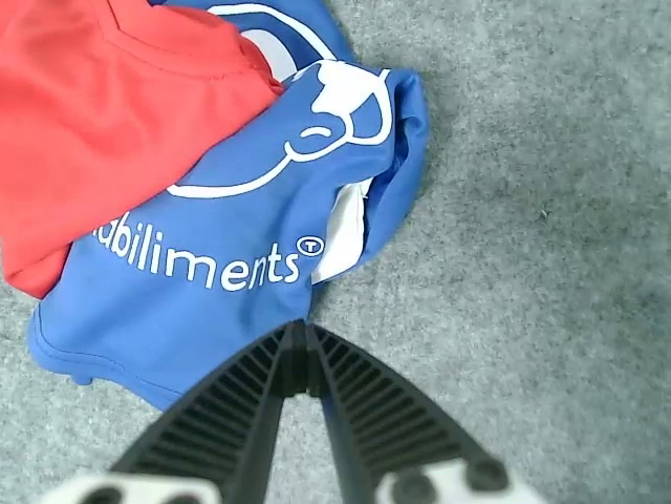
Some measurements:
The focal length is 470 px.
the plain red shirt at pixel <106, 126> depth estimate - 7.7 inches
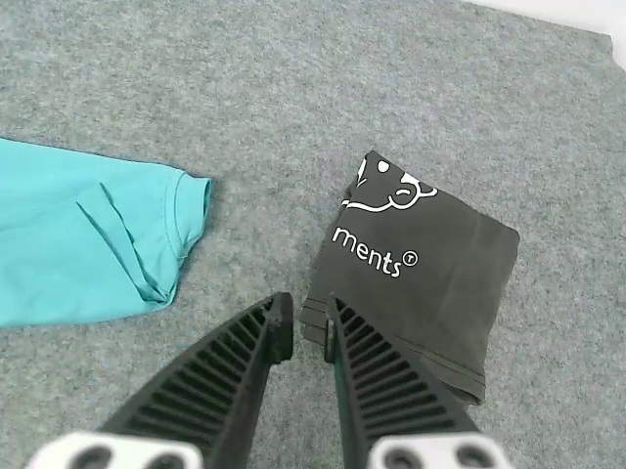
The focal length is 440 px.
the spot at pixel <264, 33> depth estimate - 16.6 inches
